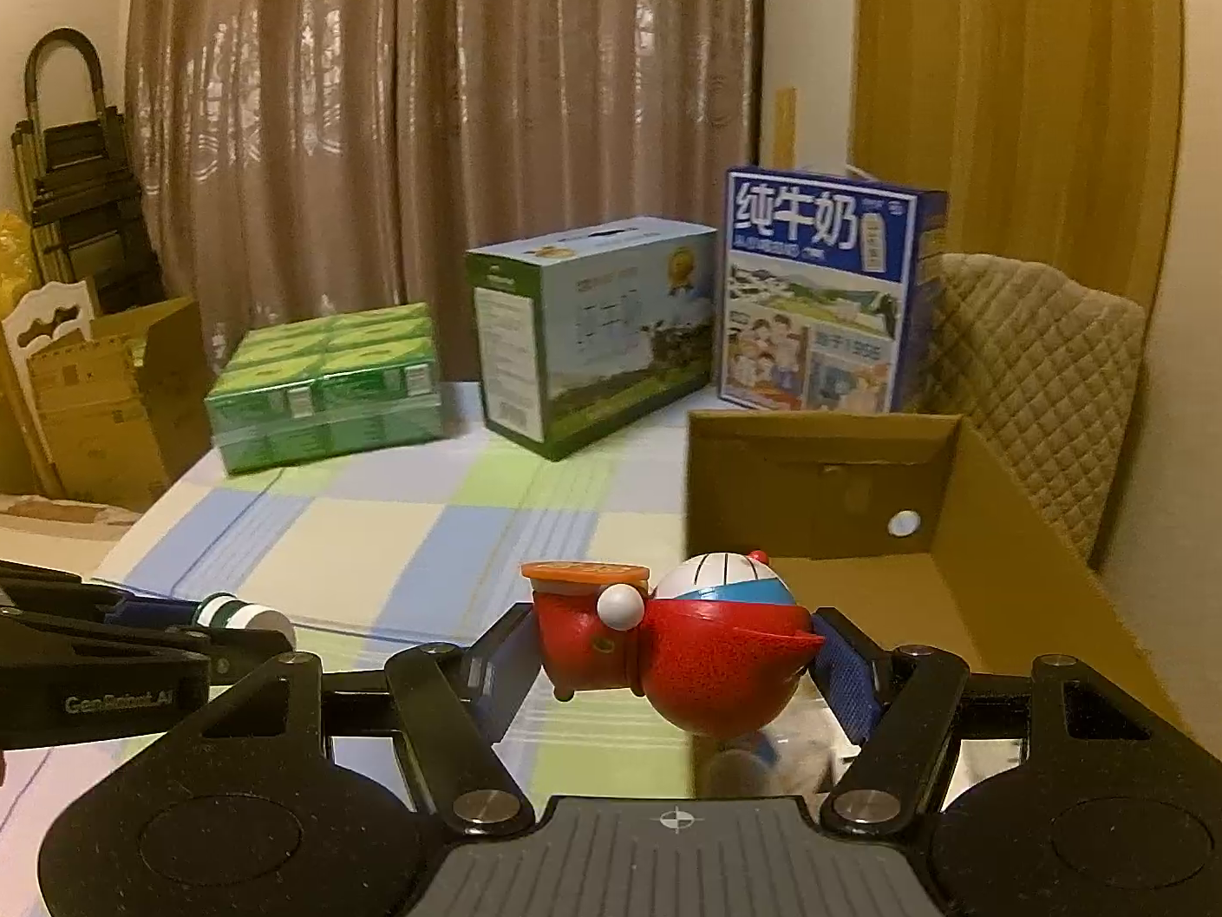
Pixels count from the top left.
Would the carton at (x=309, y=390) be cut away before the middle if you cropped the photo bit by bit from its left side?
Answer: Yes
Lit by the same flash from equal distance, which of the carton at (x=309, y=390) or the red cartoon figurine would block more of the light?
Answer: The carton
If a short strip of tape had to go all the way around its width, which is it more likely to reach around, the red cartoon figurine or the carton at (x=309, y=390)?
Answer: The red cartoon figurine
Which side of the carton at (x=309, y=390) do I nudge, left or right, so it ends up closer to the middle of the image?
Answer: Left
